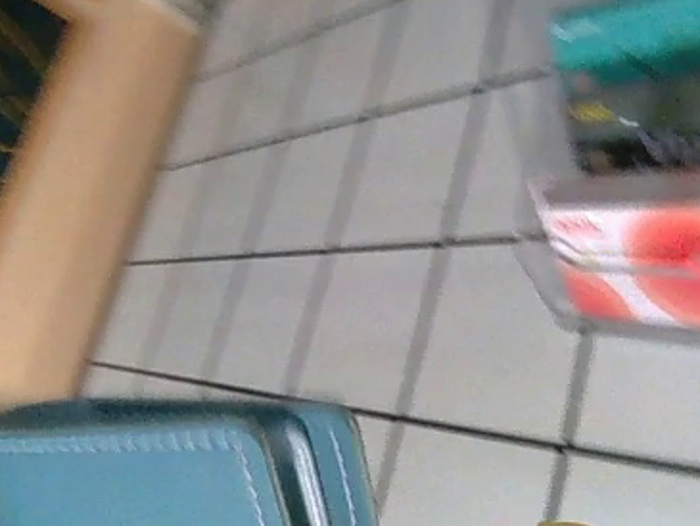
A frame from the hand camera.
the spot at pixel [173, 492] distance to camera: 123 millimetres
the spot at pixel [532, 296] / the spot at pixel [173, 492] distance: 270 millimetres
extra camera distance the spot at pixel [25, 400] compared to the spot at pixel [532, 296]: 377 millimetres
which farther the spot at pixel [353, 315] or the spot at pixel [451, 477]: The spot at pixel [353, 315]
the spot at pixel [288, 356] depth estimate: 486 millimetres
